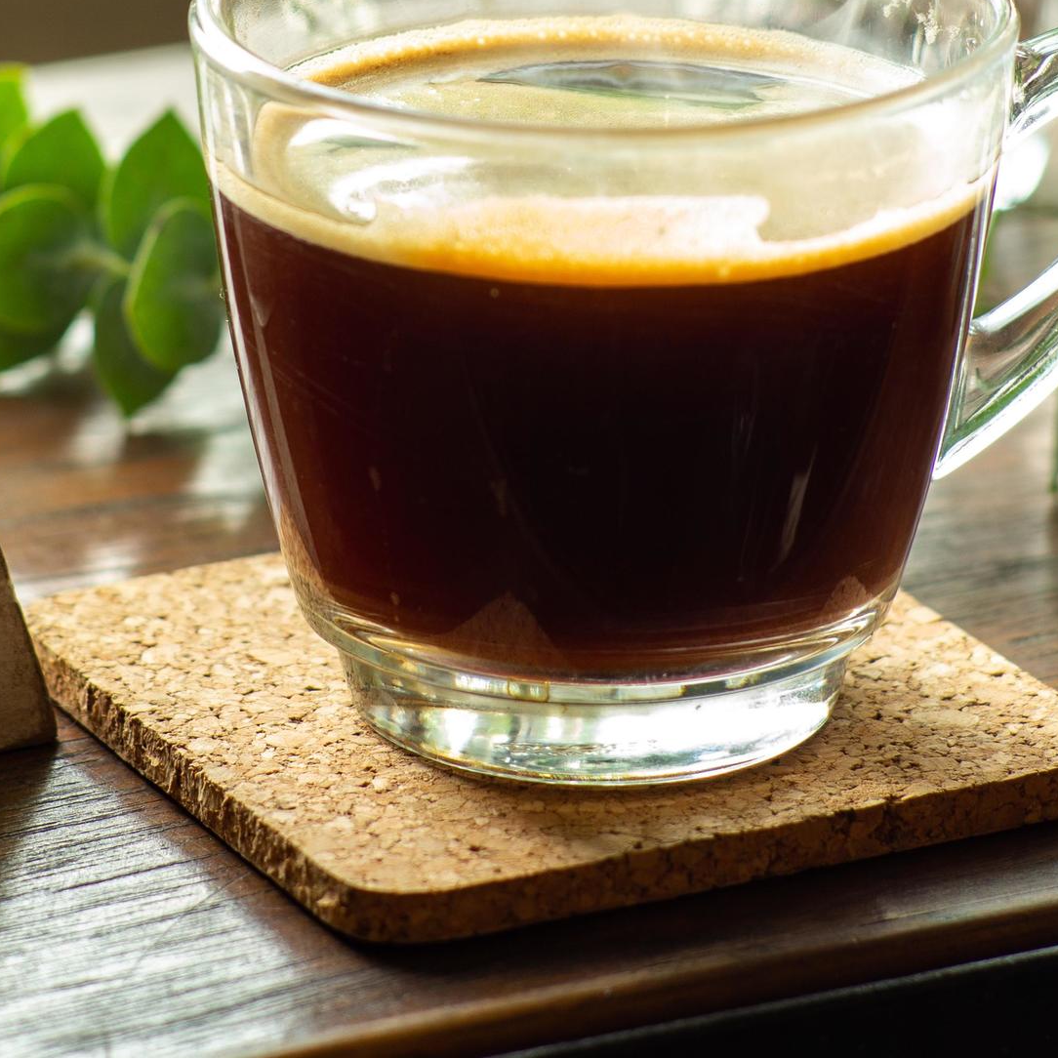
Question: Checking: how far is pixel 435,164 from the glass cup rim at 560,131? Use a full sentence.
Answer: In the real scene, pixel 435,164 and the glass cup rim at 560,131 are separated by 18 mm, point to point.

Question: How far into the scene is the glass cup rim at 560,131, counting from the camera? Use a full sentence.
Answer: From where the picture was taken, the glass cup rim at 560,131 is about 449 mm away.

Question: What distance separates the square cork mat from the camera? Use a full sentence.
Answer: The square cork mat sits 469 mm from the camera.

